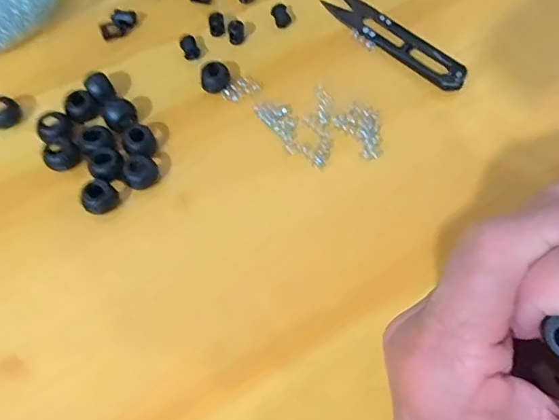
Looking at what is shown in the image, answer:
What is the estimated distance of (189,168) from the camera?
0.269 m

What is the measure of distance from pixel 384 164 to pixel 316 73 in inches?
2.79

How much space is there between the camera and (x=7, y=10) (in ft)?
0.957

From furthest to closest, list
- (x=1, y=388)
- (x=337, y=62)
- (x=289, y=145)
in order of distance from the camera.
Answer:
(x=337, y=62)
(x=289, y=145)
(x=1, y=388)

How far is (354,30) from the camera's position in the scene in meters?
0.305

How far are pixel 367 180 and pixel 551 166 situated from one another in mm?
100

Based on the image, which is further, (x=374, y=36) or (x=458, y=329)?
(x=374, y=36)

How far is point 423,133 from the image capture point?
0.893 feet

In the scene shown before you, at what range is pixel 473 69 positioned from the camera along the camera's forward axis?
0.295m

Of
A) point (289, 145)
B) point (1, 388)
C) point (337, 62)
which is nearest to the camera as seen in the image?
point (1, 388)

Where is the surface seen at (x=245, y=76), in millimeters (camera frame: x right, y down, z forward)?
(-19, -77, 293)

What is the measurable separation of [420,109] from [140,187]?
6.18 inches

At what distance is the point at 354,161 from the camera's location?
0.875 ft

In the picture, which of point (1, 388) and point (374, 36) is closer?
point (1, 388)

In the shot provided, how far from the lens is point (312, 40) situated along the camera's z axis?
12.04 inches

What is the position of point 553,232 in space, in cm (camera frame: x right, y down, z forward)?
(7.0, 0.6, 12.9)

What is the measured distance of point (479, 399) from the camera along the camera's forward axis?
0.122 m

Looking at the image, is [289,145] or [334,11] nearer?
[289,145]

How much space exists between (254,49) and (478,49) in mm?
133

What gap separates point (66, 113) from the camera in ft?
0.892

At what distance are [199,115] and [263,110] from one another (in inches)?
1.39

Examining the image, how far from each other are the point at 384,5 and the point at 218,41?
10.4cm

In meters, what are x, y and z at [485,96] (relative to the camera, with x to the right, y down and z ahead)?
(0.118, -0.065, 0.286)
